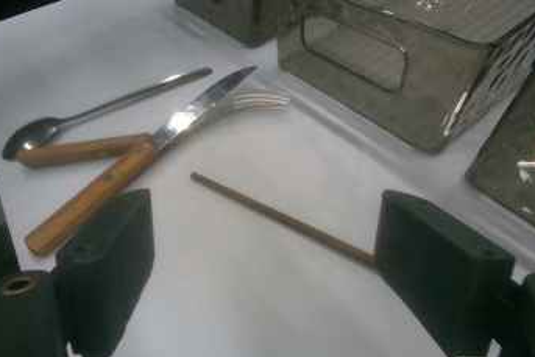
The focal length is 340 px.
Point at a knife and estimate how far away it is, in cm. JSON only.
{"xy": [55, 229], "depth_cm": 20.2}
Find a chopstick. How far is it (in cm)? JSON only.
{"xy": [312, 233], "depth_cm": 19.1}
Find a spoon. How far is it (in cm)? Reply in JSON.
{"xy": [42, 128], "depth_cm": 26.9}
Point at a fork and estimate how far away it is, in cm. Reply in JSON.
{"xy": [44, 156], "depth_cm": 24.3}
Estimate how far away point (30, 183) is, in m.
0.244
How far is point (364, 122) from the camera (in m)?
0.241
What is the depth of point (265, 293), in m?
0.175
